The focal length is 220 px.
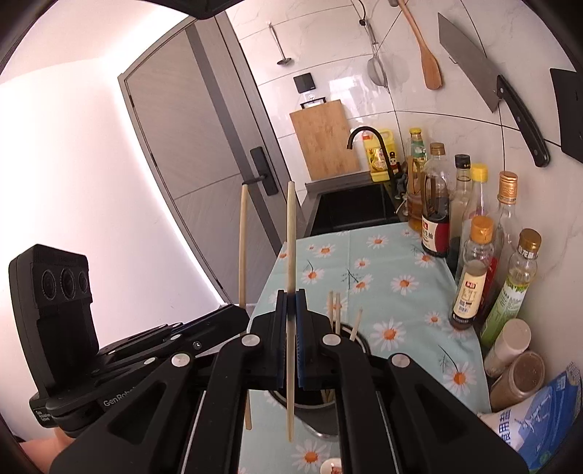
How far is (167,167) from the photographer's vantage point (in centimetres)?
126.9

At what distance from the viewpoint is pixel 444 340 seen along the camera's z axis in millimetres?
283

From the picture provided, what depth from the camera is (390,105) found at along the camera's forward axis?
32.18 inches

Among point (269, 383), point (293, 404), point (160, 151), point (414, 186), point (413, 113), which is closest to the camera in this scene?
point (269, 383)

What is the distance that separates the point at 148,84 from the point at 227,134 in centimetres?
72.0

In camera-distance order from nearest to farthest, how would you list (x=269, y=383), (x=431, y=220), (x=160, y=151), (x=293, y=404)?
(x=269, y=383) < (x=293, y=404) < (x=431, y=220) < (x=160, y=151)

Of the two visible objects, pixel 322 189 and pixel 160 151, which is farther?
pixel 160 151

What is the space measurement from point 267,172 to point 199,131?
0.48 metres

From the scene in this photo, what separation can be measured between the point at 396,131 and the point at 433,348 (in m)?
0.95

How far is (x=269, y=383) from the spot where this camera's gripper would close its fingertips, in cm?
6.6

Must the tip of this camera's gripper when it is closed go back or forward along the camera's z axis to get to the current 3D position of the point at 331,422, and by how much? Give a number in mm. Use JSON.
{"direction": "forward", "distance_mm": 43}

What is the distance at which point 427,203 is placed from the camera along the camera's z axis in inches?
16.53

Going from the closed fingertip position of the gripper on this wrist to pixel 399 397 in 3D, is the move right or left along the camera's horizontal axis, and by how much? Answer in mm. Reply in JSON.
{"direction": "right", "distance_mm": 32}

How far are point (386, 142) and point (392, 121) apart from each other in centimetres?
13.3

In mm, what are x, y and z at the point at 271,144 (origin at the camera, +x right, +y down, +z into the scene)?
(-92, -496, 1073)

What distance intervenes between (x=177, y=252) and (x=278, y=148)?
3.492 ft

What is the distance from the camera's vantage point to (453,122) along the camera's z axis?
0.34 meters

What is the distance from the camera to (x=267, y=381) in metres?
0.06

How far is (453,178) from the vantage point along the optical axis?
13.93 inches

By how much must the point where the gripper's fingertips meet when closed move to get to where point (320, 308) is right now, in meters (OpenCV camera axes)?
(0.065, 0.106, 0.332)

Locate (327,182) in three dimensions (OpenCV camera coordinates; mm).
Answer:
(188, -296, 1081)

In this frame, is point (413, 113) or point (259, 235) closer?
point (413, 113)

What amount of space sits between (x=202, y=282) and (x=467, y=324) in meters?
1.80

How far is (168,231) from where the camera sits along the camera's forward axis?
1.47m

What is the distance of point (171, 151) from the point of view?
1.21 meters

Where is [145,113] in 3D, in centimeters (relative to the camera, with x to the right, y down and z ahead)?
(-94.8, -83.9, 106.8)

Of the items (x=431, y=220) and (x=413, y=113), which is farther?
(x=413, y=113)
